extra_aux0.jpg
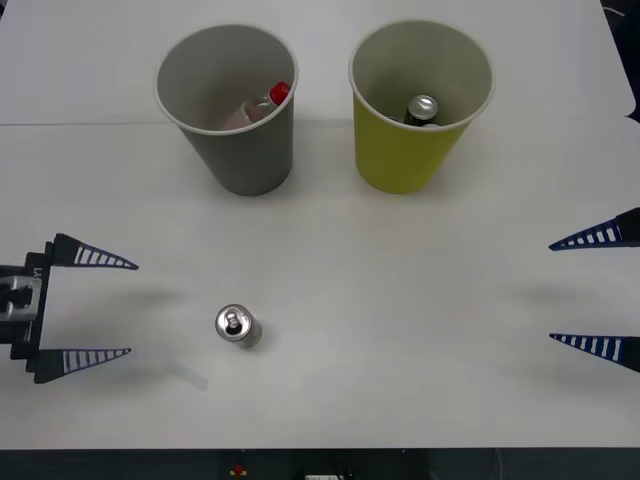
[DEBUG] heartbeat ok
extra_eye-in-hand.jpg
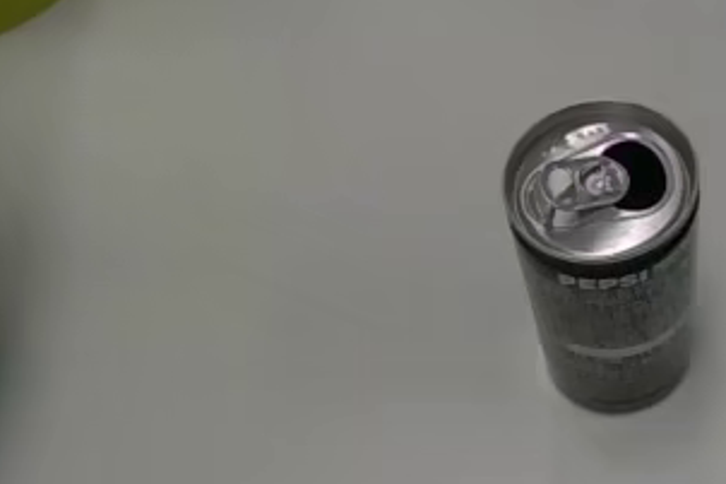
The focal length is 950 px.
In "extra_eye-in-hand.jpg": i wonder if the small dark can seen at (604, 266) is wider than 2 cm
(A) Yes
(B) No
(A)
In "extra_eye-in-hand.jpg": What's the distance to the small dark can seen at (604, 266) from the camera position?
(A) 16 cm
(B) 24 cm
(B)
